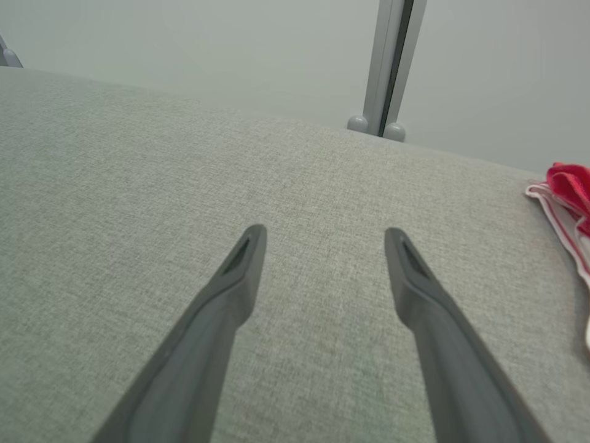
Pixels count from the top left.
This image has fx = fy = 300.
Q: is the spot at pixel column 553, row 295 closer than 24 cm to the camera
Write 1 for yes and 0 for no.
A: 1
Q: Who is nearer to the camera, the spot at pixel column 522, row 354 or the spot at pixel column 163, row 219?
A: The spot at pixel column 522, row 354
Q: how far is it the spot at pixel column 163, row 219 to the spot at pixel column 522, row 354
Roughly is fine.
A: 20 cm
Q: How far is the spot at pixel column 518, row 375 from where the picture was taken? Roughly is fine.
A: 12 cm
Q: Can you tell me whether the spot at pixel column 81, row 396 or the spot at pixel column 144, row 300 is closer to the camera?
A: The spot at pixel column 81, row 396
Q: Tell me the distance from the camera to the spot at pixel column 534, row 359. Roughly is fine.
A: 12 cm
